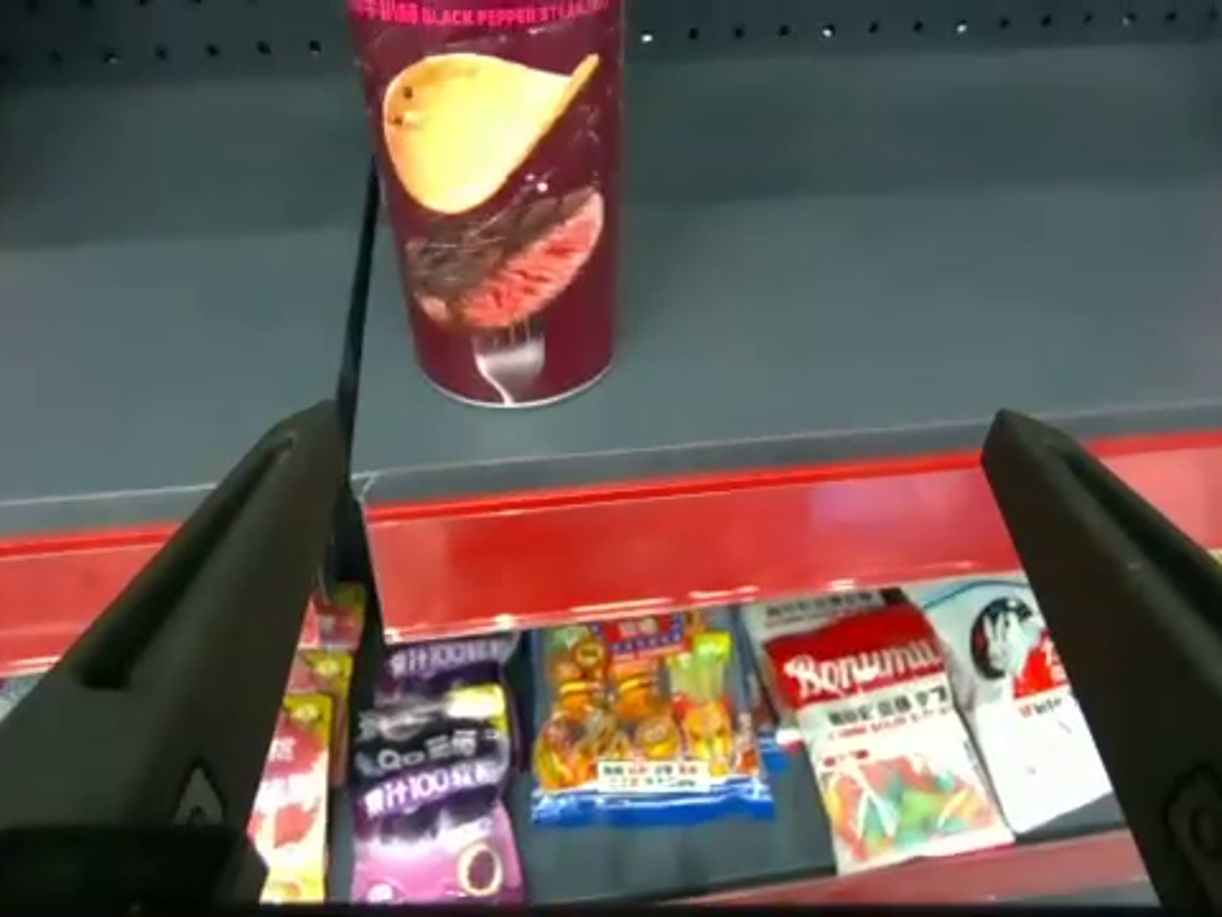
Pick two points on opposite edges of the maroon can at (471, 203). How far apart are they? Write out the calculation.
Physical size ≈ 6.0 cm
Endpoints: (388, 203), (619, 203)
Apparent size = 619 - 388 = 231 px
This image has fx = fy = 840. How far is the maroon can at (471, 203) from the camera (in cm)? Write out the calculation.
Depth = focal length × physical size / apparent size = 840 × 6.0 / 231 = 21.8 cm
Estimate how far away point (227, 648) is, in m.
0.09
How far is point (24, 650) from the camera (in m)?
0.23
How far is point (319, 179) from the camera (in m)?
0.35
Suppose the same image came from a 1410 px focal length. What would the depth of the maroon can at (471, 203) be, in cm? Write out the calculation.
Depth = focal length × physical size / apparent size = 1410 × 6.0 / 231 = 36.6 cm
